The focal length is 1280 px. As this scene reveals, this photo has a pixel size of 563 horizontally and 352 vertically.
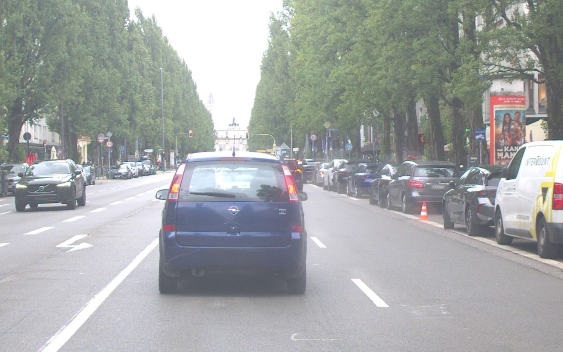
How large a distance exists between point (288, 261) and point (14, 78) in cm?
6749

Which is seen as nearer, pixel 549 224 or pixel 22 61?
pixel 549 224

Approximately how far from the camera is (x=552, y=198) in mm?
20073

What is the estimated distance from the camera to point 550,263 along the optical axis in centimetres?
1919

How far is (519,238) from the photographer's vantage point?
2310 centimetres

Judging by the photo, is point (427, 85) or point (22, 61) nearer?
point (427, 85)

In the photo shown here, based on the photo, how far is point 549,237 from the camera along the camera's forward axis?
2039cm

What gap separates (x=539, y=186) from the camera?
2099cm

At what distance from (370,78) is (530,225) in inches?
2104

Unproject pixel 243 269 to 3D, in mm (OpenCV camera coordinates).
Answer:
(-403, 982, 13506)

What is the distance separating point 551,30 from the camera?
36810 millimetres

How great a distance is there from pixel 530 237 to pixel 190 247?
961 cm

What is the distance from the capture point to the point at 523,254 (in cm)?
2078

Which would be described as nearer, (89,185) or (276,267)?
(276,267)

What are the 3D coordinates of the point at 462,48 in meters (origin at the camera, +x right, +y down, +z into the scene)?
(7.43, -5.21, 52.46)

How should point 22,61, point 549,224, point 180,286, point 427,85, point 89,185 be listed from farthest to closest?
1. point 22,61
2. point 427,85
3. point 89,185
4. point 549,224
5. point 180,286

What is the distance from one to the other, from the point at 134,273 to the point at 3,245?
6.79 m

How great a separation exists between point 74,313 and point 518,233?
11.8 m

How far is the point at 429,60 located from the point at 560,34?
16.2 m

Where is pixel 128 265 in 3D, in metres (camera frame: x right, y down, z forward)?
(-2.18, 1.27, 18.14)

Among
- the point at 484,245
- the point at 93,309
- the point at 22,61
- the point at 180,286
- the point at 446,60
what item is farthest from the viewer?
the point at 22,61

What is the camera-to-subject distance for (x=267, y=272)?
13.5m

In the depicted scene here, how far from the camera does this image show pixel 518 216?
73.5ft
